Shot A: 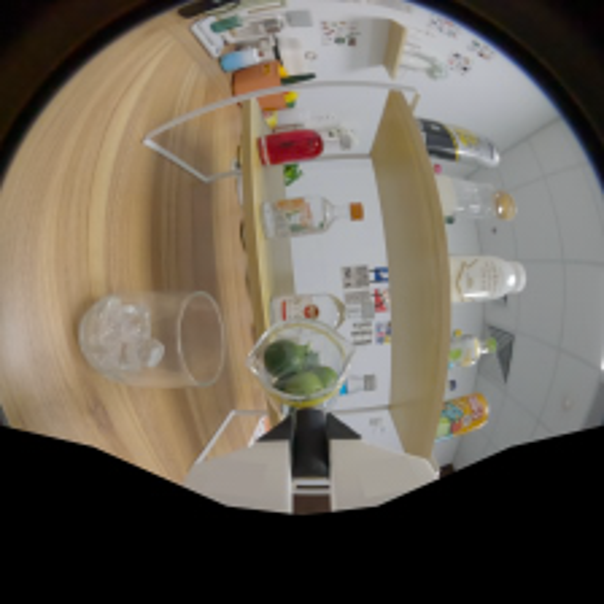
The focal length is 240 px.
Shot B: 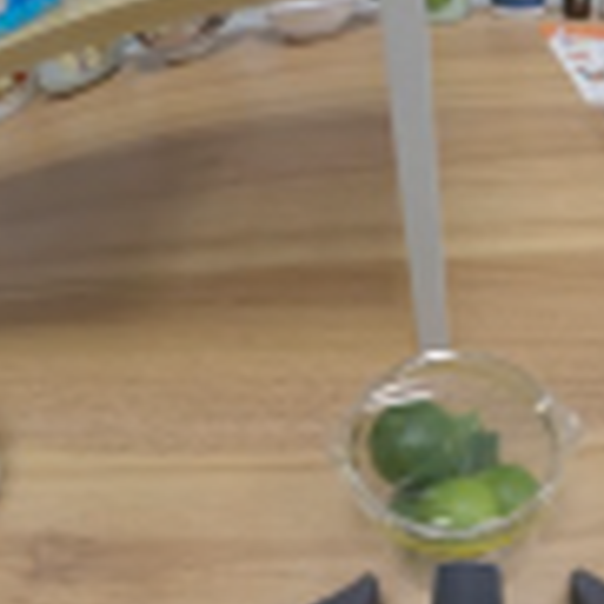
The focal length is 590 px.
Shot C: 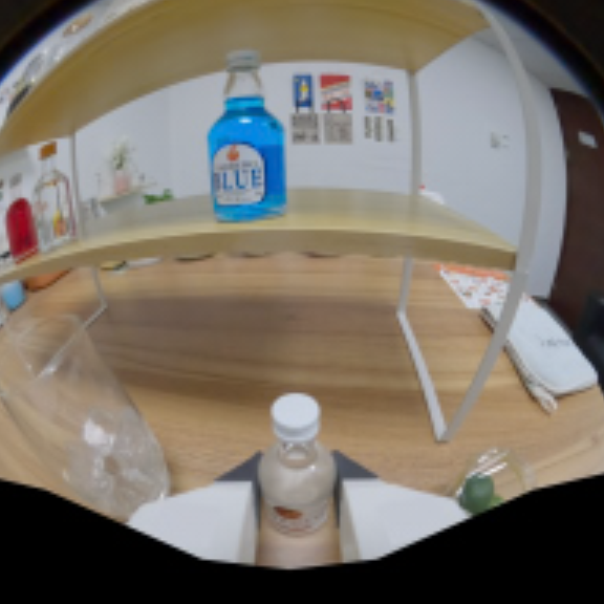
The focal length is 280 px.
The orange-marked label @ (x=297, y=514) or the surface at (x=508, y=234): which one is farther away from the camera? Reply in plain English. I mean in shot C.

It's the surface at (x=508, y=234).

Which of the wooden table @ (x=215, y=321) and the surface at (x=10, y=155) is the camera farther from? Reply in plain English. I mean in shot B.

I'd go with the surface at (x=10, y=155).

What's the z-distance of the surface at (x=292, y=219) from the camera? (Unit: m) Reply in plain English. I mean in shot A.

Depth: 0.207 metres.

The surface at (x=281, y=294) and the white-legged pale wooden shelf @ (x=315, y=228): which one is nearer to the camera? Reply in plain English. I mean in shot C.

The white-legged pale wooden shelf @ (x=315, y=228) sits closer.

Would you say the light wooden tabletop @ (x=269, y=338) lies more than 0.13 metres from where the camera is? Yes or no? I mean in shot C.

Yes.

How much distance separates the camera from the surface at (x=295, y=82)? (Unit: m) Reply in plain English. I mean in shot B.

Maybe 0.473 metres.

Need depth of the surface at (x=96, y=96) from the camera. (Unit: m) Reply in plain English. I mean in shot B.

Around 0.574 metres.

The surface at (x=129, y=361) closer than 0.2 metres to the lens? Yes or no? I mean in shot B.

No.

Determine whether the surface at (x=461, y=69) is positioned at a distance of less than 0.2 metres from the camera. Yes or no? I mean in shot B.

No.

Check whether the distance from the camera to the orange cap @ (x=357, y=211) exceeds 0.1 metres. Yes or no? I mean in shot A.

Yes.

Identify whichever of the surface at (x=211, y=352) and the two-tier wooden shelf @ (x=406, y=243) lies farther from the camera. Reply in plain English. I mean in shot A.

The two-tier wooden shelf @ (x=406, y=243), I'd say.

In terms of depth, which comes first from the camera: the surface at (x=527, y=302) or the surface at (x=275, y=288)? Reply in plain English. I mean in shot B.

the surface at (x=527, y=302)

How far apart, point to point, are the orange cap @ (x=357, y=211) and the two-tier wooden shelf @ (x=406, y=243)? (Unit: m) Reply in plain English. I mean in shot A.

Just about 0.093 metres.

